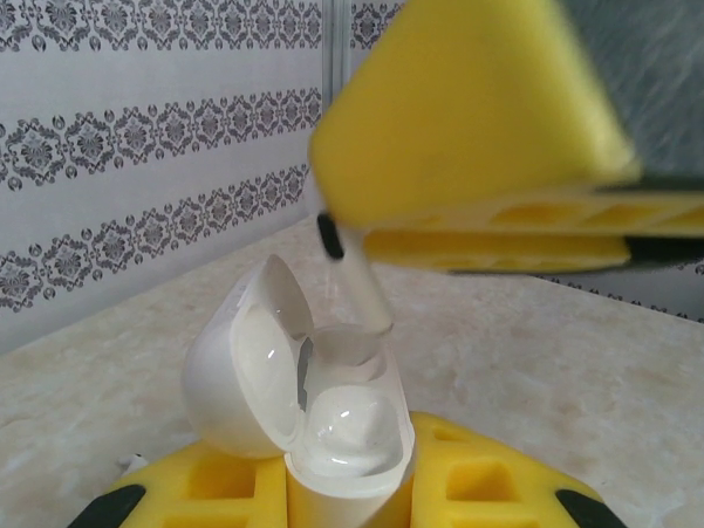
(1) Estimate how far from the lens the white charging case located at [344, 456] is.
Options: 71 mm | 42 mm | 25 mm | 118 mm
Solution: 71 mm
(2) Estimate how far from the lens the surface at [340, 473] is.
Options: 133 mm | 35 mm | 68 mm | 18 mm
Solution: 68 mm
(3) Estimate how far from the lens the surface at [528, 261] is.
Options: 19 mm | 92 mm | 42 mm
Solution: 92 mm
